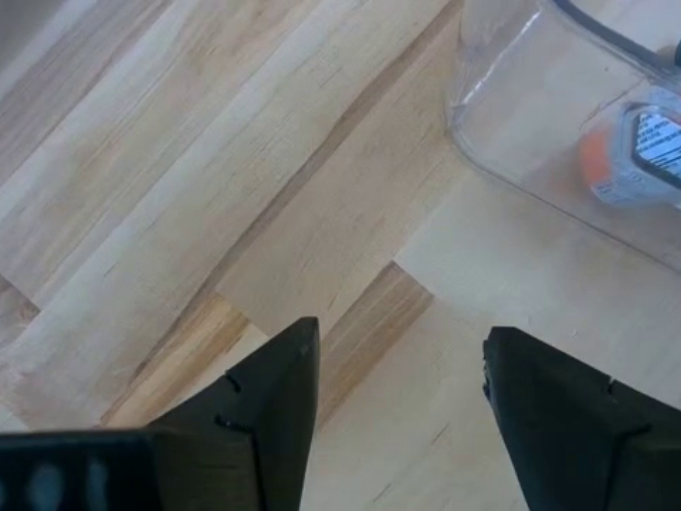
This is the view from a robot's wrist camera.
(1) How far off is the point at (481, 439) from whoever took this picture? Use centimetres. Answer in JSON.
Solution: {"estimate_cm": 17.0}
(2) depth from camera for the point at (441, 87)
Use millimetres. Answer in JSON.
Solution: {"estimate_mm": 180}
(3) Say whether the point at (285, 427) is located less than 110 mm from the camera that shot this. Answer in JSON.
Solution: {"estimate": true}
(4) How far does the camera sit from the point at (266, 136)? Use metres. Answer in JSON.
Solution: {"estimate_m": 0.181}
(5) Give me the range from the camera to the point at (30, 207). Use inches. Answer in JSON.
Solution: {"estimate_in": 7.2}
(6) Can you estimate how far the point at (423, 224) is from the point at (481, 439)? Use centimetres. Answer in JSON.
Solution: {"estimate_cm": 8.4}
